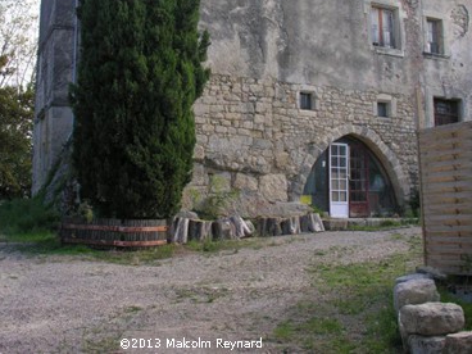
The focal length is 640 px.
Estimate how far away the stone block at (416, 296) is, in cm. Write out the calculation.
Endpoints: (393, 299), (436, 287)
Actual size ≈ 35.8 cm
Apparent size = √((436 - 393)² + (299 - 287)²) = 45 px
Depth = focal length · actual size / apparent size = 640 · 35.8 / 45 = 509.2 cm
